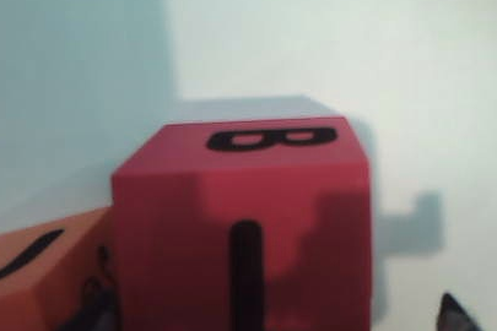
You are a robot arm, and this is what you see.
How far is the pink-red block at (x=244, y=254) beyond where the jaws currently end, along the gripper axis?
0.016 m
